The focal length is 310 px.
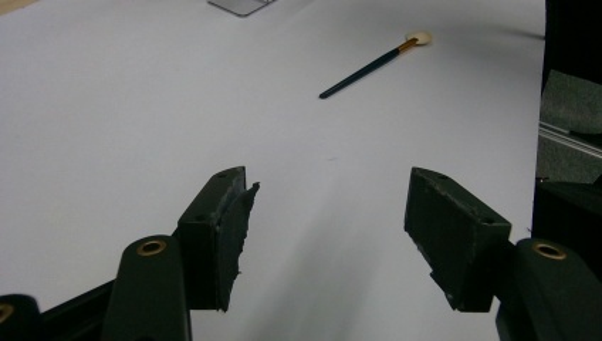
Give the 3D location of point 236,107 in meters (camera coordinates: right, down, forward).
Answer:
(-0.052, -0.051, 0.250)

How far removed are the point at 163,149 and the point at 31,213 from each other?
84mm

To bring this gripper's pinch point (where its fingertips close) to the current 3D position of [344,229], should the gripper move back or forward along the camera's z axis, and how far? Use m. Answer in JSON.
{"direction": "forward", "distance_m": 0.077}

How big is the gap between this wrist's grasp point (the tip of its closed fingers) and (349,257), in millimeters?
82

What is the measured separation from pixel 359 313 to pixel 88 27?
357 millimetres

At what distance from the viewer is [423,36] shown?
0.327 m

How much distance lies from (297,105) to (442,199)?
0.188 m

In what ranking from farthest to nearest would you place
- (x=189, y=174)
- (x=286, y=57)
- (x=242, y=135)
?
(x=286, y=57) > (x=242, y=135) > (x=189, y=174)

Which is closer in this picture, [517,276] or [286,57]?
[517,276]

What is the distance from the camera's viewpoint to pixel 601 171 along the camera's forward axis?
3.697ft

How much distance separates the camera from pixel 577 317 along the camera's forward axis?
1.97 inches

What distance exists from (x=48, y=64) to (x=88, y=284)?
0.706ft

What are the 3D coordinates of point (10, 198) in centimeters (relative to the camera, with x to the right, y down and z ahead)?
(-18.0, 1.7, 18.9)

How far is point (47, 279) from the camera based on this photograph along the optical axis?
16.2 cm

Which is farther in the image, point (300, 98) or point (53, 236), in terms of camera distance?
point (300, 98)

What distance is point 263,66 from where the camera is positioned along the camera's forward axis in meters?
0.284

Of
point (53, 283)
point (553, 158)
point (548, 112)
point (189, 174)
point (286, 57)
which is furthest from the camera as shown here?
point (548, 112)

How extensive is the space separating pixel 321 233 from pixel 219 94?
14.8cm

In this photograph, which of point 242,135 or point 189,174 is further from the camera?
point 242,135

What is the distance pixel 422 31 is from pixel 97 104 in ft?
1.050

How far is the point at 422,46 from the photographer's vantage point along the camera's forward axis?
0.323 meters

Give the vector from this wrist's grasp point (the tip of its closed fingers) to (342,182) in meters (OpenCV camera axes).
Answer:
(0.019, 0.001, 0.099)

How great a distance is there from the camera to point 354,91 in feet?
0.890

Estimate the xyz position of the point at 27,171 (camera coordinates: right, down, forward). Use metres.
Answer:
(-0.180, 0.000, 0.202)

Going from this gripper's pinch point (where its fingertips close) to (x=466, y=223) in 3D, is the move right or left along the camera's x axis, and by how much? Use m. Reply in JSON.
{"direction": "right", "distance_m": 0.029}

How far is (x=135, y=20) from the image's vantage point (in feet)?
1.047

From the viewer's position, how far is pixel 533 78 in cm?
30.3
